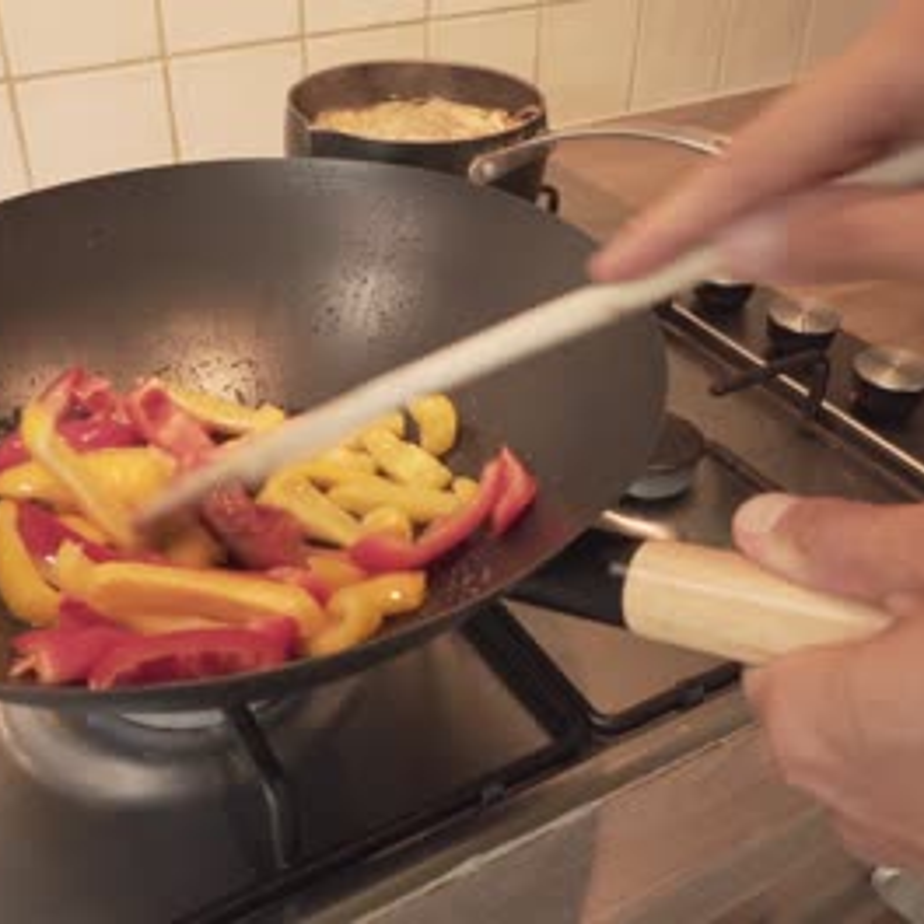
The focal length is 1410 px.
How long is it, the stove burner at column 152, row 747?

about 111mm

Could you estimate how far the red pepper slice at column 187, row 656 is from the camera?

about 419mm

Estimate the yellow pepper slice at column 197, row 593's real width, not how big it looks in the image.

about 15mm

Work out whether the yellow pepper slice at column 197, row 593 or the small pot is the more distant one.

the small pot

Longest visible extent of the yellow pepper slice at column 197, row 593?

about 76mm

